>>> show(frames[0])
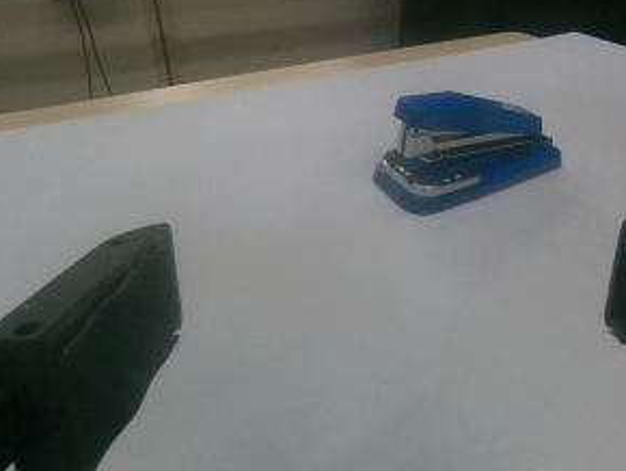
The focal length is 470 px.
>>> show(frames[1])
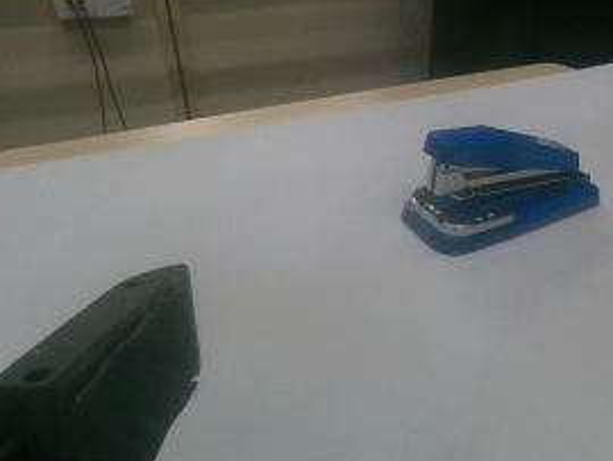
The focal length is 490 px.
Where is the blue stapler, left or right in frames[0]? Right.
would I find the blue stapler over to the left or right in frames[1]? Right.
